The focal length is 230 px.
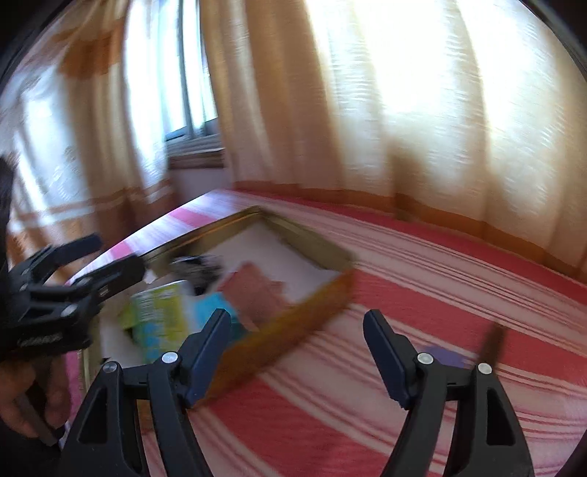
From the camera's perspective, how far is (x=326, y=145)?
36.4 centimetres

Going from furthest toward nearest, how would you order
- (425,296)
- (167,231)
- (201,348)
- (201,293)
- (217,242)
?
(167,231)
(217,242)
(201,293)
(425,296)
(201,348)

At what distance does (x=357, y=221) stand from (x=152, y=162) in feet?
2.66

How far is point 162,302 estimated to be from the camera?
152 millimetres

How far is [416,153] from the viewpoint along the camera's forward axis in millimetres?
302

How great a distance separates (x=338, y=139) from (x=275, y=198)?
19.9 centimetres

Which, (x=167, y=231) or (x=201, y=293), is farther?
(x=167, y=231)

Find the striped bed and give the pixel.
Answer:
(440, 279)

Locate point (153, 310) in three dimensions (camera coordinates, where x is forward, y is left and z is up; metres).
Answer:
(0.145, 0.111, -0.045)

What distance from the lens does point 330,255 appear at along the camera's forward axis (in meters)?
0.25

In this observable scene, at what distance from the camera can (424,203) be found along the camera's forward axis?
331 mm

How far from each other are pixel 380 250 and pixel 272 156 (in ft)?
0.96

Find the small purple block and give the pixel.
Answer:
[442, 356]

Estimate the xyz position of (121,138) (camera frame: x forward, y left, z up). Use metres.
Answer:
(0.711, 0.818, 0.534)

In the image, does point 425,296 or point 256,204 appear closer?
point 425,296

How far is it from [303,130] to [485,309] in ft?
1.29

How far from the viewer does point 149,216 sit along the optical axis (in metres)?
0.80

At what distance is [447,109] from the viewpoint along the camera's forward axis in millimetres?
212

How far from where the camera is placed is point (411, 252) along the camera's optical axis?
29.1cm
